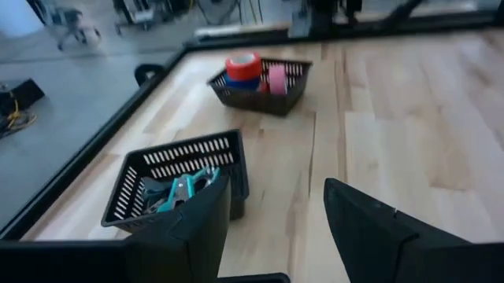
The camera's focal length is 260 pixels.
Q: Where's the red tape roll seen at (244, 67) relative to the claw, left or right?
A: left
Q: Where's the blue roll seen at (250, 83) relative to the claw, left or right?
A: left
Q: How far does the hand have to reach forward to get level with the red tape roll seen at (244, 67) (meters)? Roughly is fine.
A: about 0.36 m
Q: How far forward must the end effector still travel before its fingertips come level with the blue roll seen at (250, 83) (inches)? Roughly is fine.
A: about 14 in
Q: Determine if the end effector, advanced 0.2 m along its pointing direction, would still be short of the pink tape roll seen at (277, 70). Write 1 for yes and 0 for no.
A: 1
